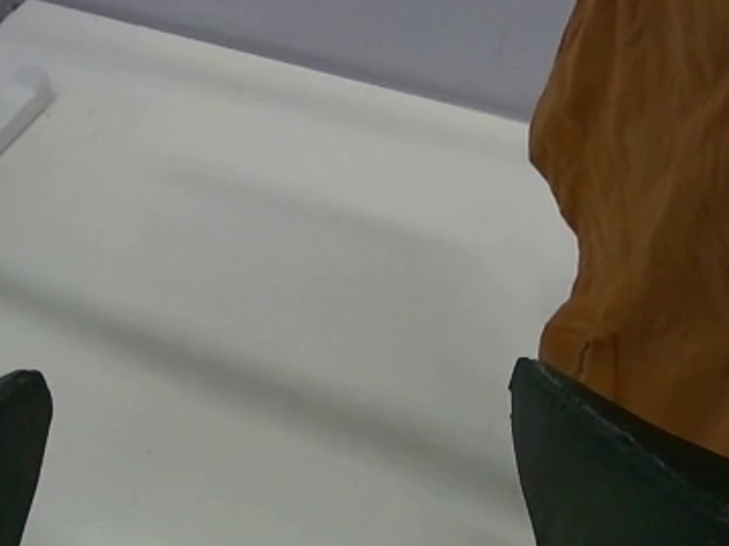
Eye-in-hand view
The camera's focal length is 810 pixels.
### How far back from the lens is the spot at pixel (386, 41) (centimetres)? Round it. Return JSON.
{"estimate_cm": 66}

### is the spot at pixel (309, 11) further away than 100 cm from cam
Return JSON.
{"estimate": false}

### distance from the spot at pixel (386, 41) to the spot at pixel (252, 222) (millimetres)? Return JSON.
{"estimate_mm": 192}

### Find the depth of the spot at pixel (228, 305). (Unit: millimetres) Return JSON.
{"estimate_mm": 547}

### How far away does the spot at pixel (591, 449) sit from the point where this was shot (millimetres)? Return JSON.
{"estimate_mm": 110}

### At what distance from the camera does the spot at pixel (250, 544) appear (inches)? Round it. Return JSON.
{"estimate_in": 18}

